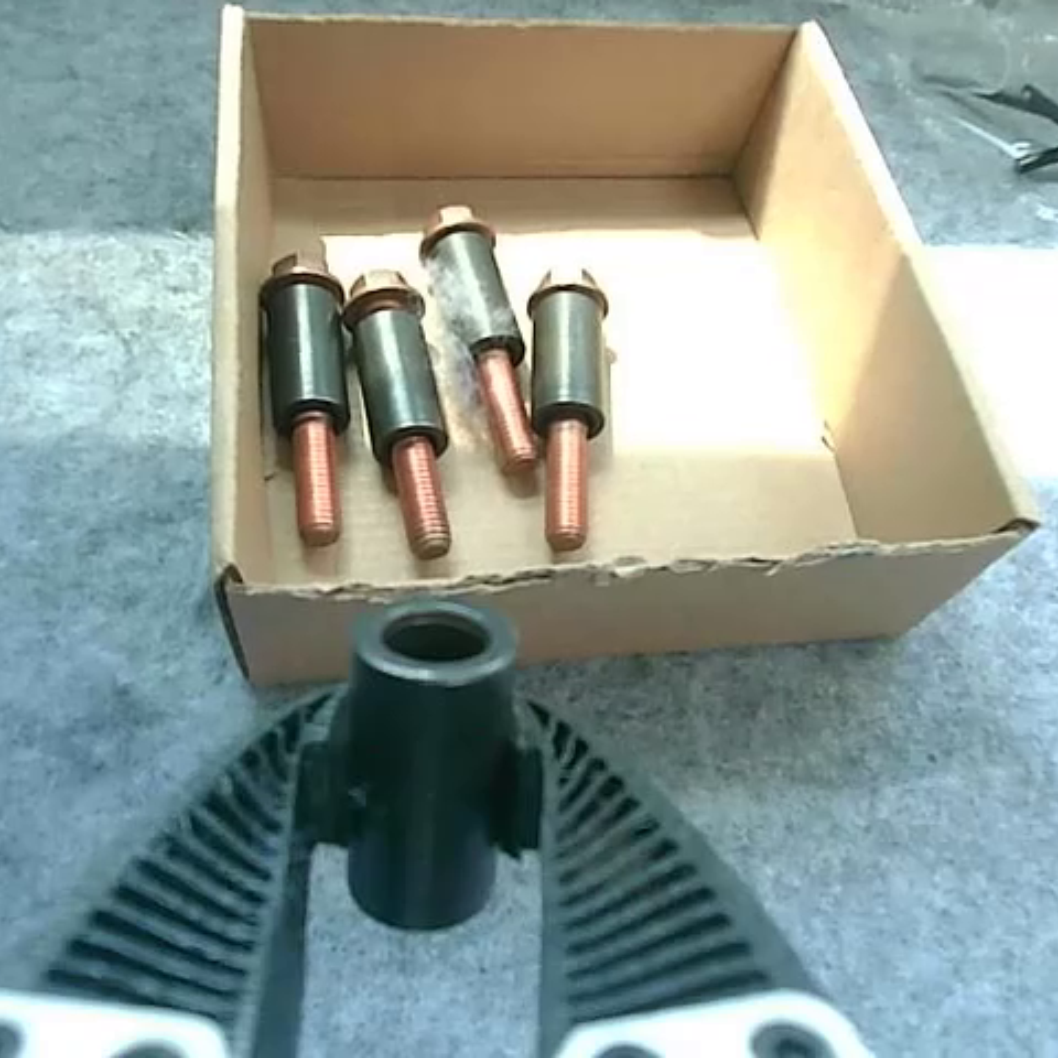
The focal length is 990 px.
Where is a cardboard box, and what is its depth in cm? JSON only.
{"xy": [631, 594], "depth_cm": 18.6}
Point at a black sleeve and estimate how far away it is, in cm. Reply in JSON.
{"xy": [433, 759], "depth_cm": 10.6}
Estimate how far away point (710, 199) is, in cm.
29.6
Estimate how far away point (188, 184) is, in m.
0.28
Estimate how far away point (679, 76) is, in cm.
26.9
